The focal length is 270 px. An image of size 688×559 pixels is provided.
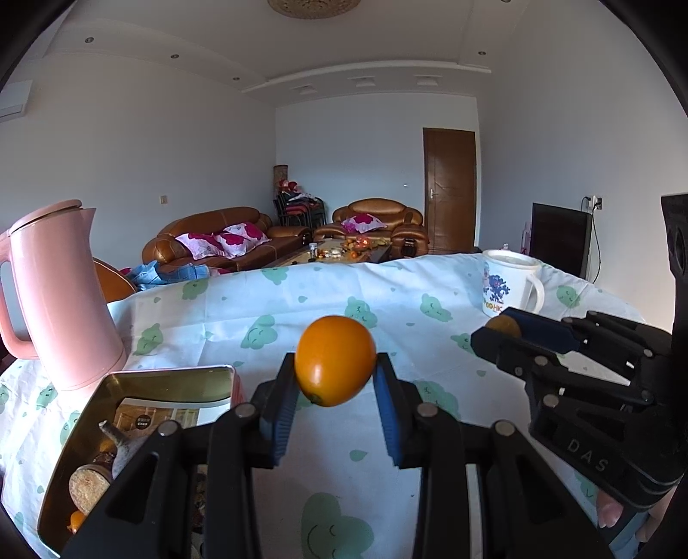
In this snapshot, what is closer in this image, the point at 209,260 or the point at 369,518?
the point at 369,518

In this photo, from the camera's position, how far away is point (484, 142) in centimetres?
307.6

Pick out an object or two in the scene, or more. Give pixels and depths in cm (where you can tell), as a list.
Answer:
- white printed mug (512,281): 32.1 cm
- tall pink kettle (61,296)
- open gold tin (93,413)
- small orange fruit (77,518)

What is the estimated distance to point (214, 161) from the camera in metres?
2.914

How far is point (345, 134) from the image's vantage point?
3.836 m

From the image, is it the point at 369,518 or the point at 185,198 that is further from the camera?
the point at 185,198

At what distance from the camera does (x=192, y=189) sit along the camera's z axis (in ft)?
8.745

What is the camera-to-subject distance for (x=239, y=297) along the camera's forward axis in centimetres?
37.3

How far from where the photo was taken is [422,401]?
0.083m

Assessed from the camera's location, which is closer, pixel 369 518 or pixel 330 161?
pixel 369 518

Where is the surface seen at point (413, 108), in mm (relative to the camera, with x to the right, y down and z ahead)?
(1261, -3040, 3387)

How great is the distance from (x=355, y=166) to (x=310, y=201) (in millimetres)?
957

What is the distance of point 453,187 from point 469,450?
4460 mm

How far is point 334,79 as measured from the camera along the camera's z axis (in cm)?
296.4

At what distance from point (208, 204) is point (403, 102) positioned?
3432 millimetres

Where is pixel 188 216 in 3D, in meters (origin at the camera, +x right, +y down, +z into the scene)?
(-1.758, -0.924, 2.656)

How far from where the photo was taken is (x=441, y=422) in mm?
70

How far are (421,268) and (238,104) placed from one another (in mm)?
4224
